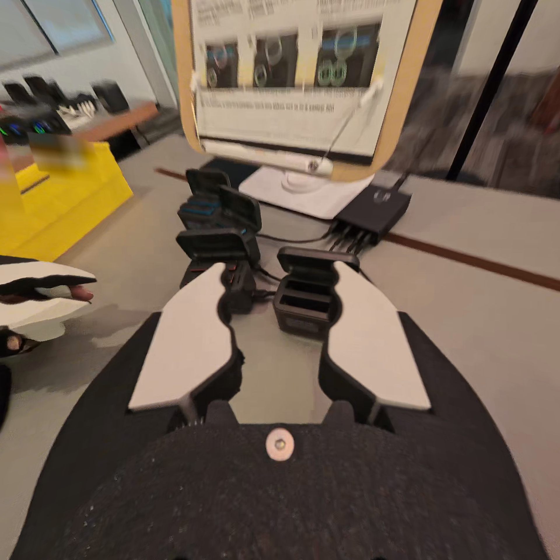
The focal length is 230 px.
The distance separating the surface at (90, 114) and the black multi-port power hub @ (372, 212) is roughly seventy-nine centimetres.
The distance separating the surface at (291, 202) and the surface at (159, 112) is roughly four hundred twenty-seven centimetres.
The distance separating the surface at (89, 34) and the surface at (299, 37) is roughly four hundred forty-six centimetres.
The distance separating the surface at (49, 47) and the surface at (538, 400) is roughly four hundred sixty-two centimetres.
The distance from the camera to the black multi-port power hub @ (372, 212) comes out to thirty-three centimetres.
The depth of the surface at (89, 34) is two hundred eighty-seven centimetres.
The z-distance from the camera to the surface at (49, 47) is two hundred sixty-five centimetres.
Comparing the surface at (159, 112) with the surface at (90, 114), the nearer to the camera is the surface at (90, 114).
